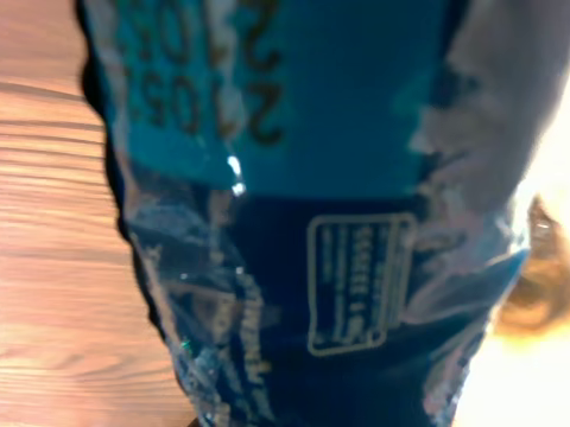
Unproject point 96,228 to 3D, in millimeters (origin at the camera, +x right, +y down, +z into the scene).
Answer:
(-77, 6, 164)

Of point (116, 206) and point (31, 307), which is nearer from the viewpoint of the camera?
point (116, 206)

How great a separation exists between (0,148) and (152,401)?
0.198m

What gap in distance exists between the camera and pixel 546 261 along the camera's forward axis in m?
0.103

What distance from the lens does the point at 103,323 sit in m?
0.211

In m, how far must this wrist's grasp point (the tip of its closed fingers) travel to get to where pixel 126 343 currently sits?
0.164

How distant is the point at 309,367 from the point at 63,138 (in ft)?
0.396

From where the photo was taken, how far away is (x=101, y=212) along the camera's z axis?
158 millimetres

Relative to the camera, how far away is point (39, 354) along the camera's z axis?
9.49 inches

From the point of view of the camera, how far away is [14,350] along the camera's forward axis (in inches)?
9.48

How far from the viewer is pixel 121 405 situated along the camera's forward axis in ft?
0.915

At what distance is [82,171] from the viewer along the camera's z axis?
0.146 metres

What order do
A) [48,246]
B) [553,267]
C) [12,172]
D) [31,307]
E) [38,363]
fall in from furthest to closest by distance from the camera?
[38,363]
[31,307]
[48,246]
[12,172]
[553,267]

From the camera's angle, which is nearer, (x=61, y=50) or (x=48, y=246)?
(x=61, y=50)

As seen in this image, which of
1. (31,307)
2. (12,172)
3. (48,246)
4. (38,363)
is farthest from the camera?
(38,363)

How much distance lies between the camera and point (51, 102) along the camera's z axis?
12.9cm

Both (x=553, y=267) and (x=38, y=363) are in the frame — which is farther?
(x=38, y=363)

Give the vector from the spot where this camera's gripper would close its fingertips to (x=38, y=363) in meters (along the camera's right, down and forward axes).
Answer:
(-0.159, 0.059, 0.154)

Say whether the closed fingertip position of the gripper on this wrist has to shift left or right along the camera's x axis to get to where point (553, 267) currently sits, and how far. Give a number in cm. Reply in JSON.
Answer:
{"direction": "right", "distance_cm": 7.1}

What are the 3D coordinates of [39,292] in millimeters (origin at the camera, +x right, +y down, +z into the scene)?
(-121, 39, 198)

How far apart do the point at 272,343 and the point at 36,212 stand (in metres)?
0.142

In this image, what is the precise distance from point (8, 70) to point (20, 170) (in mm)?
40

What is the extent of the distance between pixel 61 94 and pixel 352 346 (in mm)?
120

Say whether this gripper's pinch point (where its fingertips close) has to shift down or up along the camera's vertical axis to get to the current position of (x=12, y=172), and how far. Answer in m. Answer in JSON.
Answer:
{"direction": "up", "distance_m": 0.049}

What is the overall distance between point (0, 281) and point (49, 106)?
11.3cm

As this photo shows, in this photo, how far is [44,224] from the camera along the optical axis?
16.7 cm

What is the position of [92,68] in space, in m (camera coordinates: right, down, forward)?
(-0.058, -0.044, 0.120)
